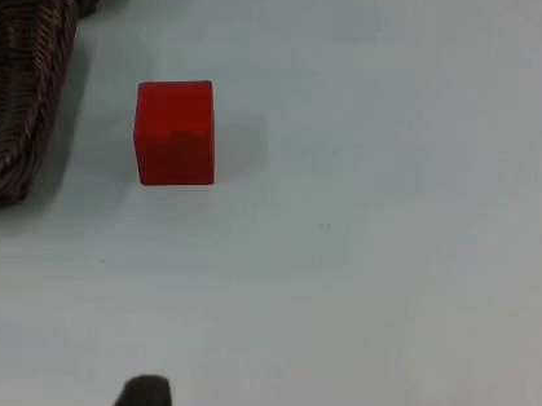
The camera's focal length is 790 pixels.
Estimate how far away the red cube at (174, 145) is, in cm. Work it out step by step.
True span ≈ 6.6 cm
Edges: (173, 81), (175, 184)
Span in the image = √((175 - 173)² + (184 - 81)²) = 103 px
Depth = focal length × true span / span in the image = 790 × 6.6 / 103 = 50.6 cm
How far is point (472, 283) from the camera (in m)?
0.462
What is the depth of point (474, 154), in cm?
52.8
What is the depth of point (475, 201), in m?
0.502
